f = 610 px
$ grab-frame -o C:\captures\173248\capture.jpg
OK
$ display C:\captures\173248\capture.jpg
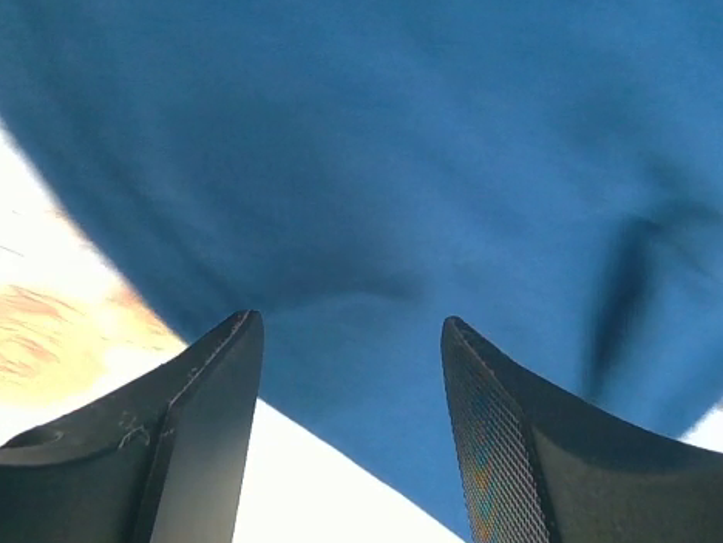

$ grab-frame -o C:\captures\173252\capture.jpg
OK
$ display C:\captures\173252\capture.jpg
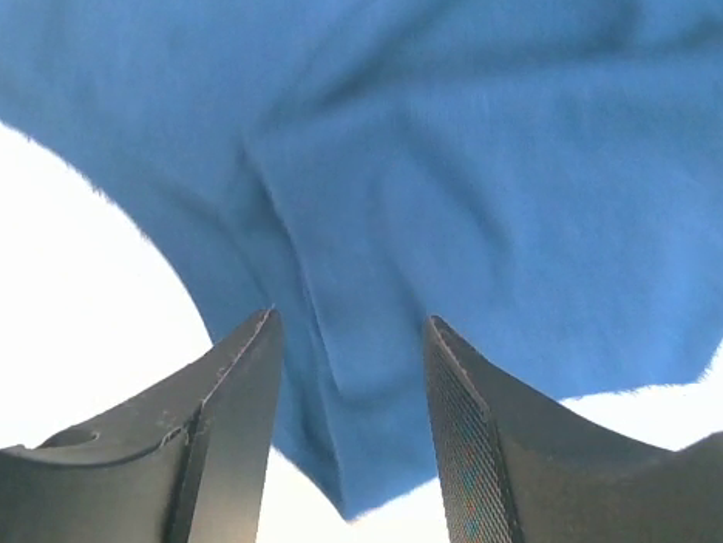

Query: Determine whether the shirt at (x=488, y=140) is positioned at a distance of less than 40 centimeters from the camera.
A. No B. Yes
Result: B.
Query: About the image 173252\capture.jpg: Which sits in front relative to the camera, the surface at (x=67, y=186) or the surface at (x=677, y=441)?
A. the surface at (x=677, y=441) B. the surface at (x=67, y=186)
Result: B.
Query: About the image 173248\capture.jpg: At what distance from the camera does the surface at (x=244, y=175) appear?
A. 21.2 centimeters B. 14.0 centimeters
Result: B.
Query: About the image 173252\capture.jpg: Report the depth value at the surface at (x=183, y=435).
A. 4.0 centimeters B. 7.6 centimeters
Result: B.
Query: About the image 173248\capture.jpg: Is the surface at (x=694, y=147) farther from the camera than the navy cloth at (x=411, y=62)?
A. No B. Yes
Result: B.
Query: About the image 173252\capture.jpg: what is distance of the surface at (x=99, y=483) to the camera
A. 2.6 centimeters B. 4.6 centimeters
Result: B.
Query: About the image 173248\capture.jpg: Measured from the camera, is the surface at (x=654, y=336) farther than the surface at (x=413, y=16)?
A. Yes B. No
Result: A.
